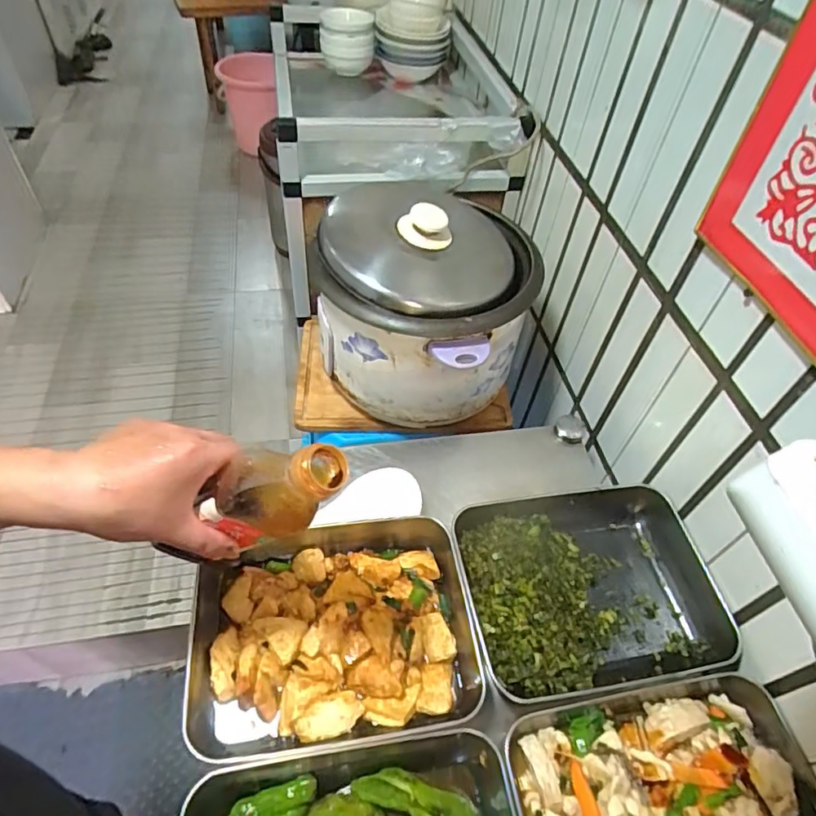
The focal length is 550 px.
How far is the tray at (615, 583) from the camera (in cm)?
59.4
